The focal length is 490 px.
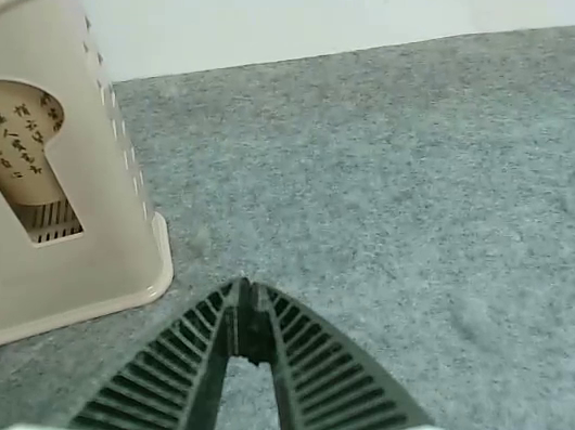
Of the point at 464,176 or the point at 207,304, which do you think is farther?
the point at 464,176

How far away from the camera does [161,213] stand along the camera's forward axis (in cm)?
30.3

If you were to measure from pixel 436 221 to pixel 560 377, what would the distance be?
102 mm

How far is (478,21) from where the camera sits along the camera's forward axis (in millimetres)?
439

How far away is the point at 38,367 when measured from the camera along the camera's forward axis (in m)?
0.231

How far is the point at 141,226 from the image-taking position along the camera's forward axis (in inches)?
9.18

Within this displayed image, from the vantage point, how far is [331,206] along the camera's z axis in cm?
29.6

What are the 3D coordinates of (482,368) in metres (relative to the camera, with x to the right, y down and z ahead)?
(0.083, 0.065, 0.212)

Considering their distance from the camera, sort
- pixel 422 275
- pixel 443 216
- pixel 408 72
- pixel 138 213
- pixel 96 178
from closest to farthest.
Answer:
pixel 96 178
pixel 138 213
pixel 422 275
pixel 443 216
pixel 408 72

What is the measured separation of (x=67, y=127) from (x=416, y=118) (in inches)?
9.94

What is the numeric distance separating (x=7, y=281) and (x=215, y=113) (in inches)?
8.29

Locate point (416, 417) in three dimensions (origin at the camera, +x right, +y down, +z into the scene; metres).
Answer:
(0.021, 0.033, 0.082)

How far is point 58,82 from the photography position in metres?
0.169

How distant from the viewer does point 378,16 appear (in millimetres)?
425

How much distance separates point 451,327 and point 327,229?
87 millimetres

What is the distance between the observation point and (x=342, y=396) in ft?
0.289

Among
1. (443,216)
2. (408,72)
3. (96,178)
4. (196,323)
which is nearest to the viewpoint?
(196,323)

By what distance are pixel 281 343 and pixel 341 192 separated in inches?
8.21

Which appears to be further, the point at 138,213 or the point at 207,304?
the point at 138,213

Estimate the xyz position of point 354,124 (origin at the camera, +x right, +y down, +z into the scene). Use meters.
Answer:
(0.049, -0.067, 0.359)

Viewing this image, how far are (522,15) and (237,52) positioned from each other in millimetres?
259

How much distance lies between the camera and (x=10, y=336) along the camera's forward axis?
240 millimetres
